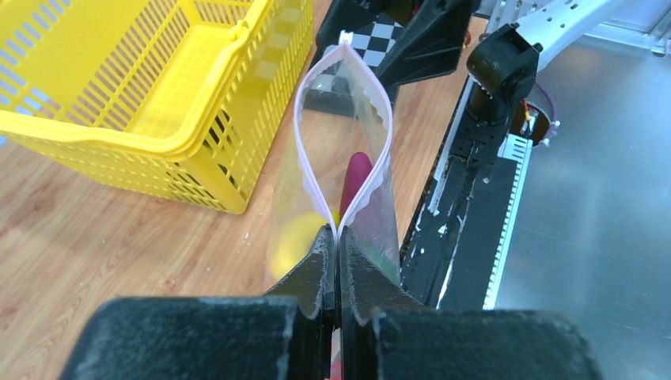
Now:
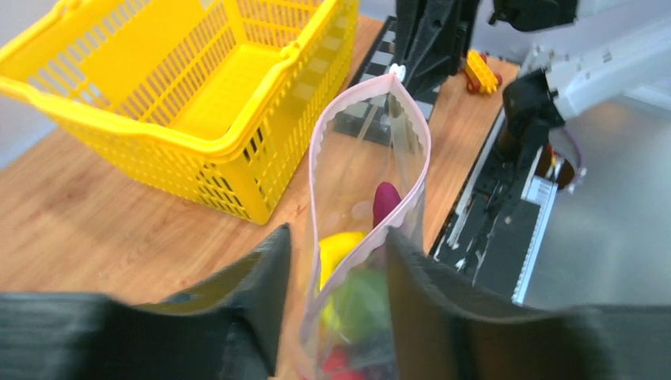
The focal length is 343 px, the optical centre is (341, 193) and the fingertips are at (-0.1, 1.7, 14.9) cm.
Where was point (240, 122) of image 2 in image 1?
[194, 114]
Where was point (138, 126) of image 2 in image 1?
[86, 132]
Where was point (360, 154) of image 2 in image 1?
[332, 129]
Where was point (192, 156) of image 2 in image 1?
[149, 156]
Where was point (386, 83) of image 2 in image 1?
[340, 54]
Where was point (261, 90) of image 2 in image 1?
[212, 78]
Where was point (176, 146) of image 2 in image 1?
[129, 148]
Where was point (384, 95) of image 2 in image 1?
[344, 66]
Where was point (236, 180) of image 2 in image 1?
[201, 174]
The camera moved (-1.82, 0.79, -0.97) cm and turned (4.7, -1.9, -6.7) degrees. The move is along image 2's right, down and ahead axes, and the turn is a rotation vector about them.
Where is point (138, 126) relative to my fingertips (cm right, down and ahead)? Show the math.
Same point in image 1: (86, 132)
Lens distortion: small, but the point shifts too little to triangulate reliably
Depth: about 31.1 cm
Right of the camera: about -18.6 cm
Down from the camera: about -6.2 cm
From the fingertips = (right, down, depth) - fingertips = (-18.6, -6.2, 31.1) - (-0.1, 1.7, 14.9) = (-18.5, -7.9, 16.2) cm
Between the fingers? no
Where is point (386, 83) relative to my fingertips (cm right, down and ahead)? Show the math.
Same point in image 1: (340, 54)
Lens distortion: small
Corrected for the turn = (340, 54) rotated by (-4.7, 1.9, 6.7) degrees = (365, 87)
Disparity in x = 365 - 386 = -21 px
Pixels from centre = 365 - 341 = 24 px
Depth = (focal length * move right - pixels from centre * move ahead) / disparity = (343 * (-1.82) - 24 * (-0.97)) / (-21) = (-624.26 - (-23.28)) / (-21) = -600.98 / (-21) = 28.6 cm
Right of the camera = (x - centre x) * depth / focal length = (386 - 341) * 28.6 / 343 = 3.8 cm
Down from the camera = (y - centre y) * depth / focal length = (83 - 193) * 28.6 / 343 = -9.2 cm
From the fingertips = (right, down, depth) - fingertips = (3.8, -9.2, 28.6) - (-0.1, 1.7, 14.9) = (3.9, -10.9, 13.7) cm
Between the fingers? no
